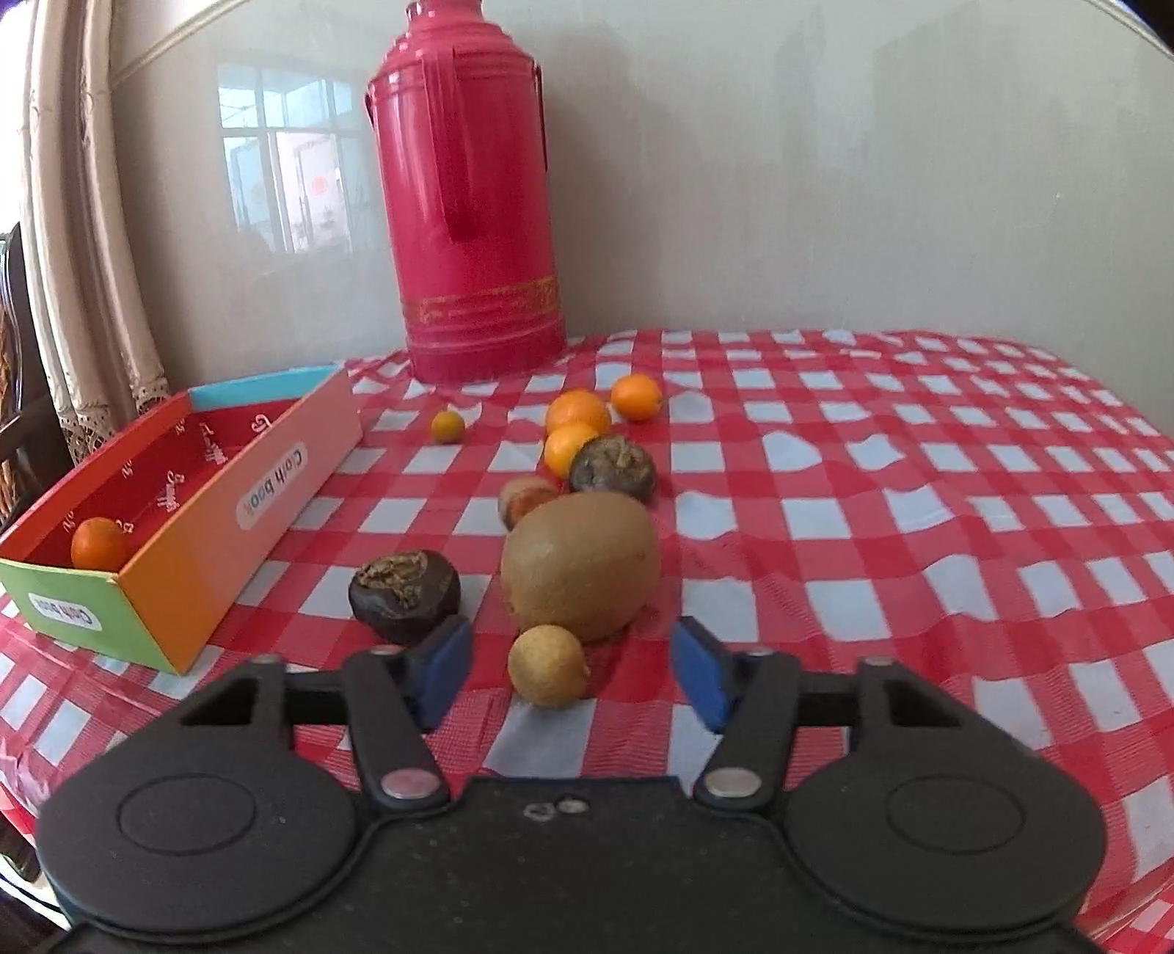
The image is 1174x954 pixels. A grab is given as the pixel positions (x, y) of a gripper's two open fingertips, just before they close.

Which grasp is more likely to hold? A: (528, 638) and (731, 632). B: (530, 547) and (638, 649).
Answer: B

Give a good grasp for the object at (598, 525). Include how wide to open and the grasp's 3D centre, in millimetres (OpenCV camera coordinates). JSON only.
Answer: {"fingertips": [[495, 573], [644, 638]], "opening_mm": 66, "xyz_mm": [-4, 37, 190]}

